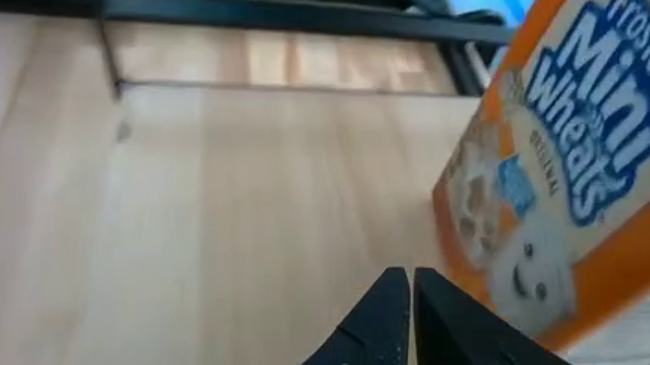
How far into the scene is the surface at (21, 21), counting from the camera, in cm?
42 centimetres.
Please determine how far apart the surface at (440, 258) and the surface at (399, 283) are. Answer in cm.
7 centimetres.
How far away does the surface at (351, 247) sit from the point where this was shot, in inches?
6 inches.
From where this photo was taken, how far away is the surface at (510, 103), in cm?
12 centimetres.
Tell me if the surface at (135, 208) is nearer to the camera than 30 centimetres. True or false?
True.
